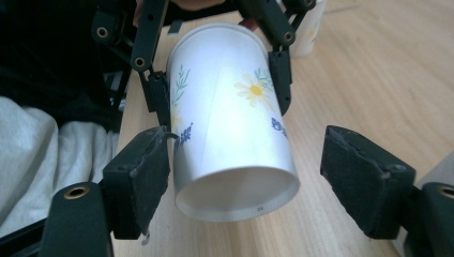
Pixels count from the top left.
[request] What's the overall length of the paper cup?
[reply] 4.1 inches.
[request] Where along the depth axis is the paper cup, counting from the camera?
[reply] 3.6 inches.
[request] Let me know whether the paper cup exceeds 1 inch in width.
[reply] Yes.
